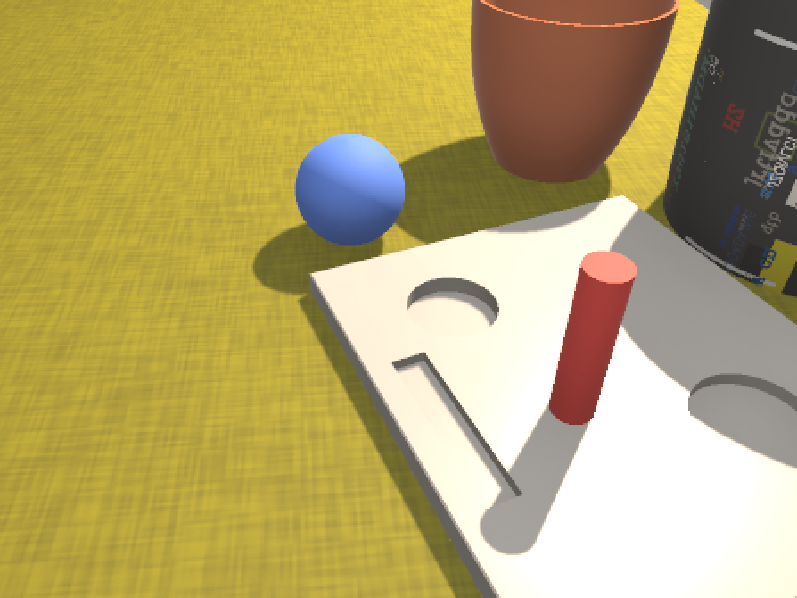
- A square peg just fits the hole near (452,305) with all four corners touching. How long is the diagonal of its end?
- roughly 1 inch
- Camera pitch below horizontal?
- roughly 39°
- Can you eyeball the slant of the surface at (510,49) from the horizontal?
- roughly 87°
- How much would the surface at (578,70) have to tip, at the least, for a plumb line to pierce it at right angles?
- roughly 86°
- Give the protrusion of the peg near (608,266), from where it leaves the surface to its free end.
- roughly 2 inches
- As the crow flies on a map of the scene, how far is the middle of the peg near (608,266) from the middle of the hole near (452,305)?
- roughly 2 inches
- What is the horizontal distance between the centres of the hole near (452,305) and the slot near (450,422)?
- roughly 2 inches
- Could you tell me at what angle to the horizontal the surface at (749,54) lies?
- roughly 89°
